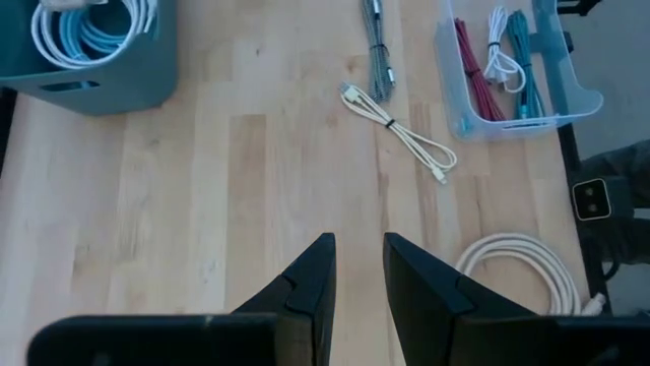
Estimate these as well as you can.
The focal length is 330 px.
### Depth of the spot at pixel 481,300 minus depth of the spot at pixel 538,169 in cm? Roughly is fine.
Roughly -34 cm.

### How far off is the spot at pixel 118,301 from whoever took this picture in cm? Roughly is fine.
Roughly 39 cm.

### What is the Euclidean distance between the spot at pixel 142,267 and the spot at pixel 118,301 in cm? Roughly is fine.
Roughly 5 cm.

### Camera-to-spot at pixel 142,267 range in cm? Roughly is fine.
Roughly 39 cm.

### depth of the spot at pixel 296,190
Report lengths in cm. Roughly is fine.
Roughly 41 cm.

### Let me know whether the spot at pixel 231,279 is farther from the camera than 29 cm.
Yes.

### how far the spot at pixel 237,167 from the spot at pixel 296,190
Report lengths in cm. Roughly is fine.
Roughly 8 cm.

